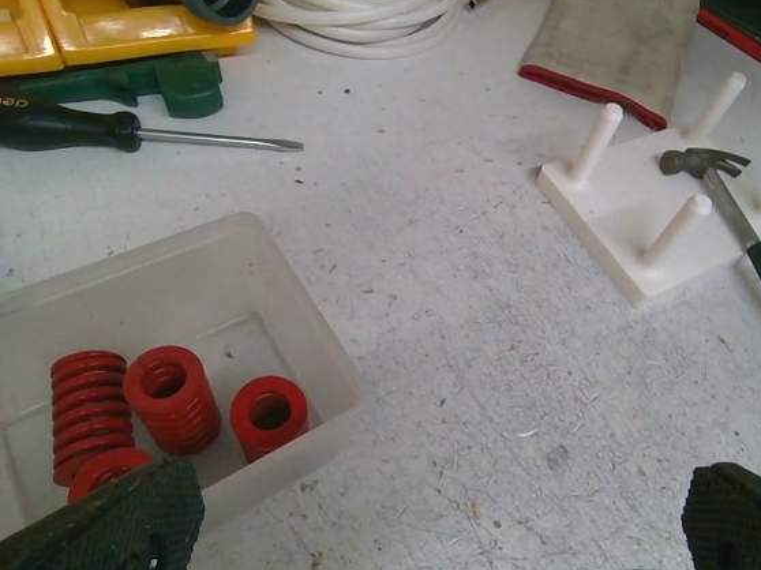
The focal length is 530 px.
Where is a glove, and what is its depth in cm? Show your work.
Position in the image: (610, 44)
Opposite edges: (554, 5), (682, 56)
Size in the image = sqrt((682 - 554)**2 + (56 - 5)**2) = 138 px
Real size ~ 12.6 cm
Distance = focal length * real size / size in the image = 530 * 12.6 / 138 = 48.4 cm
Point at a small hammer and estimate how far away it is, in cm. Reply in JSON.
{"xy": [701, 162], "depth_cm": 39.2}
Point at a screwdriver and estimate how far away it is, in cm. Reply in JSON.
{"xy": [34, 123], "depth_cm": 30.2}
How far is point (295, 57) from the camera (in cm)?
41.0
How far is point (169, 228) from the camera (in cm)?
30.7
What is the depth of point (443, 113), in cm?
40.5
